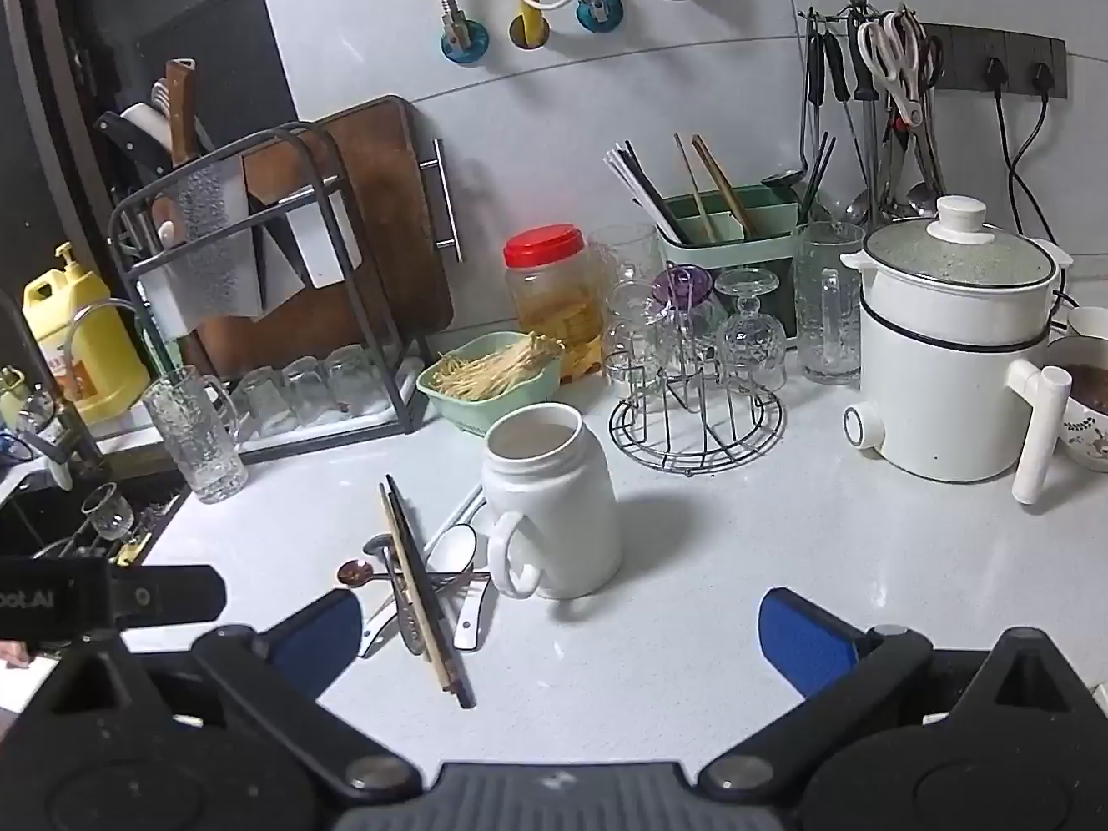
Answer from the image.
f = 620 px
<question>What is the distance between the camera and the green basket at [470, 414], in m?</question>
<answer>0.612</answer>
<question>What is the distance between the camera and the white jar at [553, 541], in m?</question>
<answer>0.409</answer>
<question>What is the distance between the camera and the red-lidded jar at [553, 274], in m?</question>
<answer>0.660</answer>
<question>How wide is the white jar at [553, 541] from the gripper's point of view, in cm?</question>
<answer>8.6</answer>
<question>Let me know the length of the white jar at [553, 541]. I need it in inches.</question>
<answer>5.5</answer>
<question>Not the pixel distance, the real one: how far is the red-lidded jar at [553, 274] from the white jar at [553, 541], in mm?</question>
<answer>355</answer>
